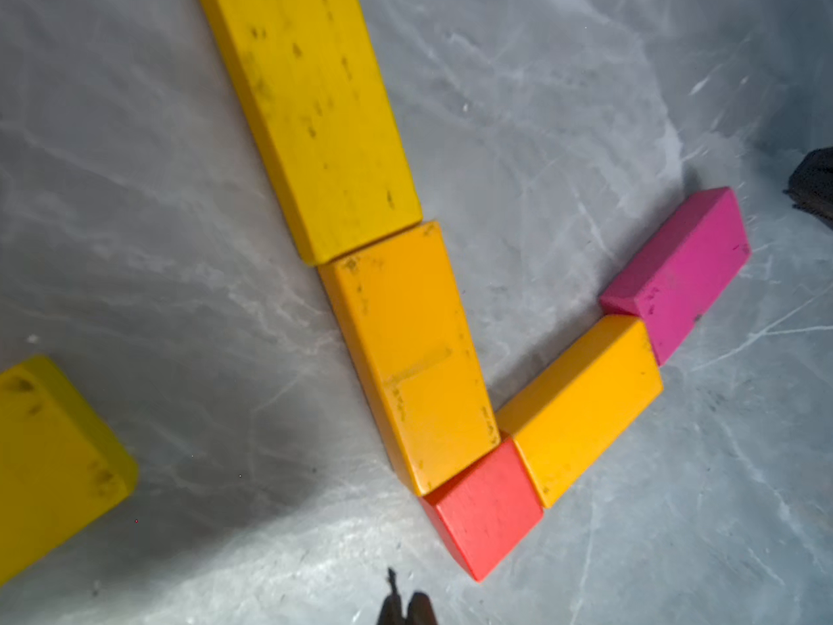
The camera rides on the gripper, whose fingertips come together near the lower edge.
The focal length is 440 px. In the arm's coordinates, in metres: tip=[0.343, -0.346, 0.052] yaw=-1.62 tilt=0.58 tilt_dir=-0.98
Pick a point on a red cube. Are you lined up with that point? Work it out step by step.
Red cube: at (482, 514)
Where the gripper would land: (353, 541)
Offset right in the image ~ 0.035 m
Offset up in the image ~ 0.007 m
Image right, in the arm's axes = (cos(yaw), sin(yaw)) = (cos(-1.62), sin(-1.62)) = (-0.049, -0.999)
Image up, in the arm's axes = (-sin(yaw), cos(yaw)) = (0.999, -0.049)
Move = offset right * image right + offset up * image up = 0.035 * (-0.049, -0.999) + 0.007 * (0.999, -0.049) = (0.005, -0.035) m
Target = tip + move = (0.343, -0.346) + (0.005, -0.035) = (0.348, -0.381) m
Length of the move = sqrt(0.005**2 + (-0.035)**2) = 0.035 m
Lined up (within 0.02 m)? 0.035 >= 0.02, so no
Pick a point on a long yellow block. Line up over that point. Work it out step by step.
Long yellow block: at (311, 109)
Where the gripper would land: (353, 541)
Offset right in the image ~ -0.012 m
Offset up in the image ~ 0.102 m
Image right, in the arm's axes = (cos(yaw), sin(yaw)) = (cos(-1.62), sin(-1.62)) = (-0.049, -0.999)
Image up, in the arm's axes = (-sin(yaw), cos(yaw)) = (0.999, -0.049)
Move = offset right * image right + offset up * image up = -0.012 * (-0.049, -0.999) + 0.102 * (0.999, -0.049) = (0.102, 0.007) m
Target = tip + move = (0.343, -0.346) + (0.102, 0.007) = (0.445, -0.339) m
Length of the move = sqrt(0.102**2 + 0.007**2) = 0.102 m
Lined up before the move (within 0.02 m)? 0.102 >= 0.02, so no
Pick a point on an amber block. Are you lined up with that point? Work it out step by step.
Amber block: at (415, 349)
Where the gripper would land: (353, 541)
Offset right in the image ~ 0.011 m
Offset up in the image ~ 0.053 m
Image right, in the arm's axes = (cos(yaw), sin(yaw)) = (cos(-1.62), sin(-1.62)) = (-0.049, -0.999)
Image up, in the arm's axes = (-sin(yaw), cos(yaw)) = (0.999, -0.049)
Move = offset right * image right + offset up * image up = 0.011 * (-0.049, -0.999) + 0.053 * (0.999, -0.049) = (0.052, -0.014) m
Target = tip + move = (0.343, -0.346) + (0.052, -0.014) = (0.395, -0.360) m
Length of the move = sqrt(0.052**2 + (-0.014)**2) = 0.054 m
Lined up (within 0.02 m)? 0.054 >= 0.02, so no
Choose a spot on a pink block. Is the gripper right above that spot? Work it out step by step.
Pink block: at (679, 274)
Where the gripper would land: (353, 541)
Offset right in the image ~ 0.116 m
Offset up in the image ~ 0.073 m
Image right, in the arm's axes = (cos(yaw), sin(yaw)) = (cos(-1.62), sin(-1.62)) = (-0.049, -0.999)
Image up, in the arm's axes = (-sin(yaw), cos(yaw)) = (0.999, -0.049)
Move = offset right * image right + offset up * image up = 0.116 * (-0.049, -0.999) + 0.073 * (0.999, -0.049) = (0.067, -0.119) m
Target = tip + move = (0.343, -0.346) + (0.067, -0.119) = (0.410, -0.465) m
Length of the move = sqrt(0.067**2 + (-0.119)**2) = 0.137 m
Lined up (within 0.02 m)? 0.137 >= 0.02, so no
